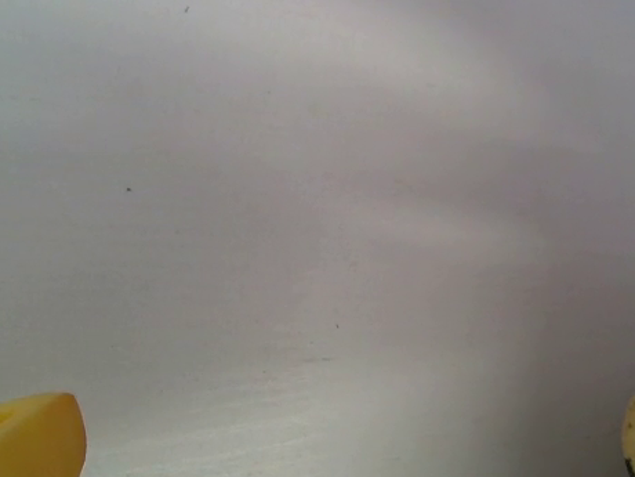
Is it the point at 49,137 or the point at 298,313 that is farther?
the point at 298,313

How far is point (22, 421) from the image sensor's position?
85mm

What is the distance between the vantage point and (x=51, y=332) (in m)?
0.13

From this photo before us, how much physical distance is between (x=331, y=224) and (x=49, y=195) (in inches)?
2.85

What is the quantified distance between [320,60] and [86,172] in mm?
73

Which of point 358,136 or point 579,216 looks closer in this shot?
point 358,136

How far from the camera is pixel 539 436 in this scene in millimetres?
179

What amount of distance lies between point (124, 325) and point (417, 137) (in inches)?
4.00

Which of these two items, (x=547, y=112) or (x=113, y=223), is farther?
(x=547, y=112)

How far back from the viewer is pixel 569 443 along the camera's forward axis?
18.4 centimetres

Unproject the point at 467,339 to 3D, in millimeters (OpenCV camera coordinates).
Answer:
(48, 32, 171)

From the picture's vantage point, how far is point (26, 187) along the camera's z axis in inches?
4.98

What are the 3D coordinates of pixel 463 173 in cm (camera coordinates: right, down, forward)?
(4.8, -2.1, 17.6)

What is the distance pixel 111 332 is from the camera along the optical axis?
0.430ft

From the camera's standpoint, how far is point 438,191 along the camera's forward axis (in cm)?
17.2

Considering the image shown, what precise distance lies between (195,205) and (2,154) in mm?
44

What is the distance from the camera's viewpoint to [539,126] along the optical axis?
0.631ft

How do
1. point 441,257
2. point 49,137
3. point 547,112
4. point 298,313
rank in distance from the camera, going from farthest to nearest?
1. point 547,112
2. point 441,257
3. point 298,313
4. point 49,137

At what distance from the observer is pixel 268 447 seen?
0.14 metres

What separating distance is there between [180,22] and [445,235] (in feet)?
0.33

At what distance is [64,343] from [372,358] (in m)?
0.08

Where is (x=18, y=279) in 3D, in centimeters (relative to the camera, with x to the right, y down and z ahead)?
(-6.7, 0.9, 12.4)

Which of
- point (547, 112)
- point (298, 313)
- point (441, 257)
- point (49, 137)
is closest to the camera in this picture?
point (49, 137)
